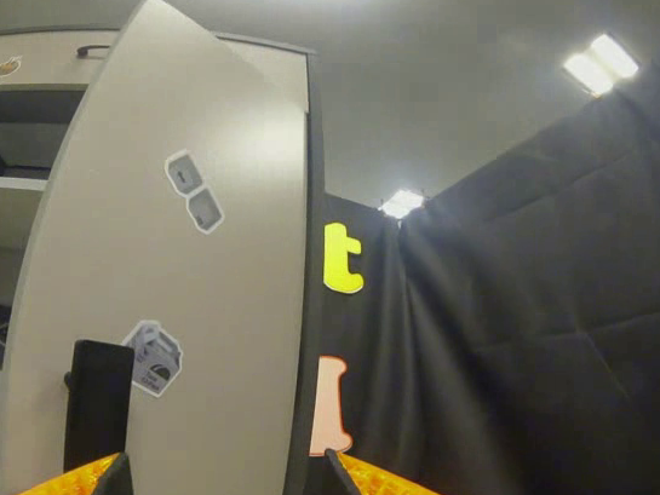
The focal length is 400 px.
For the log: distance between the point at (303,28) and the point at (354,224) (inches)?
Approximately 34.7 in.
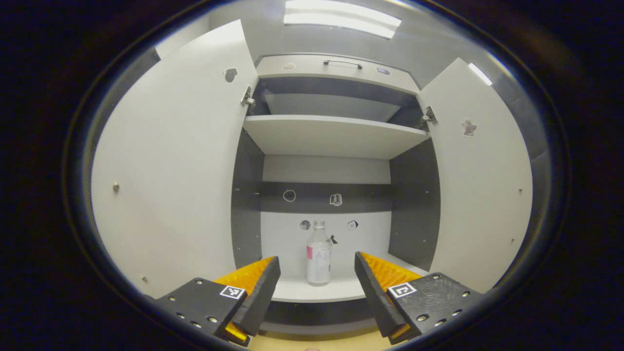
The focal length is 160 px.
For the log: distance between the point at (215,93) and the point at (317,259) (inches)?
Approximately 18.1 in.
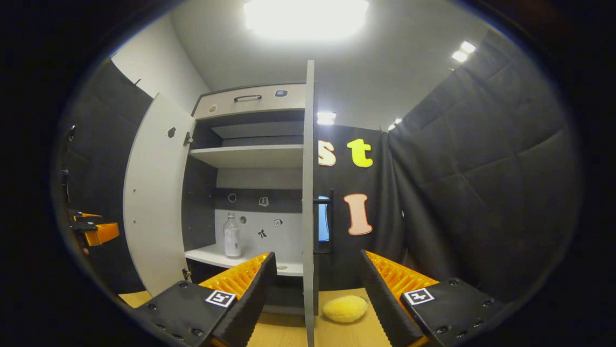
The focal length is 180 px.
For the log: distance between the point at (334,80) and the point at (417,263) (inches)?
Approximately 87.3 in.
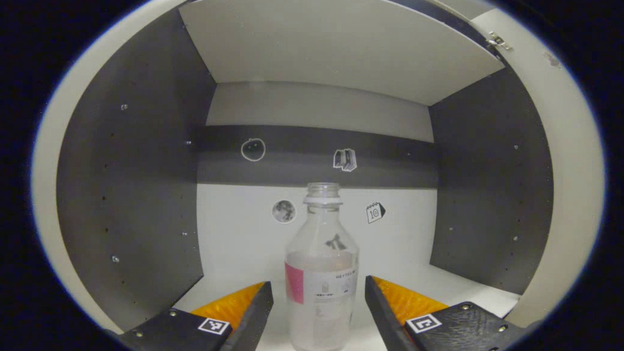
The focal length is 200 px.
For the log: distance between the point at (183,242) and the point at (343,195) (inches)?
Approximately 11.3 in.
